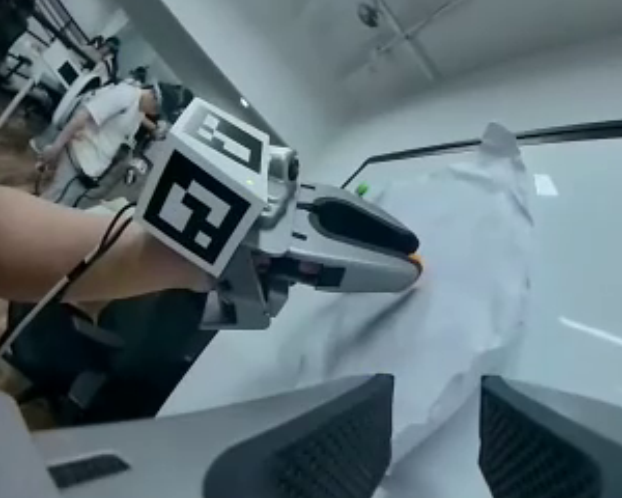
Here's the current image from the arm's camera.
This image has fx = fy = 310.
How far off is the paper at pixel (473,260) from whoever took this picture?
21.2 cm
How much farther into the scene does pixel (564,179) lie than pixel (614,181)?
4.2 cm
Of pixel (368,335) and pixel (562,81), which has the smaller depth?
pixel (368,335)
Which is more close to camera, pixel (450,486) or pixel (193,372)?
pixel (450,486)
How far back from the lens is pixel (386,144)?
208.8 cm
